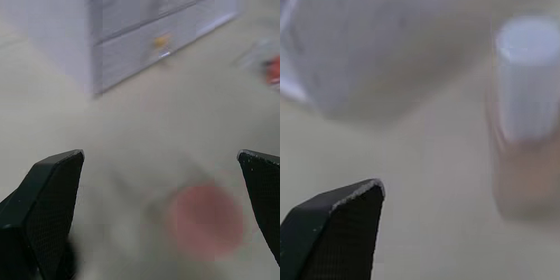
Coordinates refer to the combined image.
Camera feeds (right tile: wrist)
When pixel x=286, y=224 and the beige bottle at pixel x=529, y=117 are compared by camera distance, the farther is the beige bottle at pixel x=529, y=117.
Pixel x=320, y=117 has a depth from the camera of 0.289 meters.
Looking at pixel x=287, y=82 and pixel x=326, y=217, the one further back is pixel x=287, y=82.
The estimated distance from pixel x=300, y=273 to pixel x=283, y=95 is 0.257 meters.
